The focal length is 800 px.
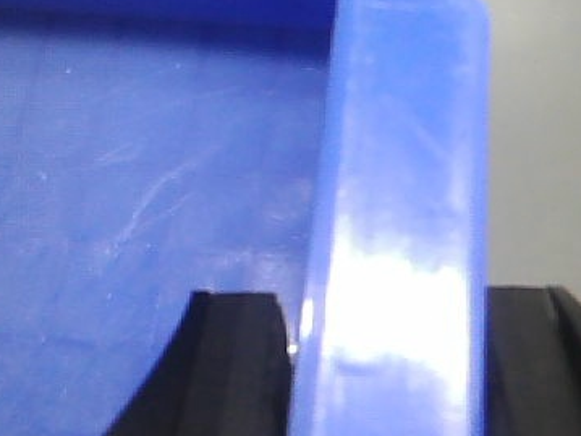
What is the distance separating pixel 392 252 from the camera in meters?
0.095

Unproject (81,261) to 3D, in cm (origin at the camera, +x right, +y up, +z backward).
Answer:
(-7.0, -1.4, -28.3)

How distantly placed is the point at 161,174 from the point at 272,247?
0.157 ft

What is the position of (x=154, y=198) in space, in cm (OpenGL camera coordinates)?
(-4.7, 0.7, -28.5)

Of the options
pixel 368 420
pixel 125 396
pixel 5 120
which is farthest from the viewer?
pixel 5 120

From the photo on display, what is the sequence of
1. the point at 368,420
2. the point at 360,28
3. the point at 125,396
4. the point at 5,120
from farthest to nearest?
the point at 5,120, the point at 125,396, the point at 360,28, the point at 368,420

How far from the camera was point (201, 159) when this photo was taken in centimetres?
28.8

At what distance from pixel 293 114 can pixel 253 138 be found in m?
0.017

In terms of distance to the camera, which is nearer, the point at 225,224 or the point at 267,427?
the point at 267,427

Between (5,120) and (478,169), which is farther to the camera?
(5,120)

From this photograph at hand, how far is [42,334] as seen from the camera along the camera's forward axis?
0.909ft

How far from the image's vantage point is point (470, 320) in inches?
3.57

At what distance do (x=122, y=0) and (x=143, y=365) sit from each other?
0.130 metres

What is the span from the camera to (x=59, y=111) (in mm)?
300

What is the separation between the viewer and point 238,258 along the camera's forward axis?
27.6 cm

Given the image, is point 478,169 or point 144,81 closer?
point 478,169

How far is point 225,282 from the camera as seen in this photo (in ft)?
0.902

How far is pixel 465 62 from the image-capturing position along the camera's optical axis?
0.340 feet

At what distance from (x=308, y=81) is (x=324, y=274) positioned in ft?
0.683

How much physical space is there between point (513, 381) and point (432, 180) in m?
0.025

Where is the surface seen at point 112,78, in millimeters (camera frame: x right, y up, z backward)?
(-66, 52, -304)

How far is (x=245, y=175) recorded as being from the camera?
285mm

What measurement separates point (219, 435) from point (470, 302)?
0.031m
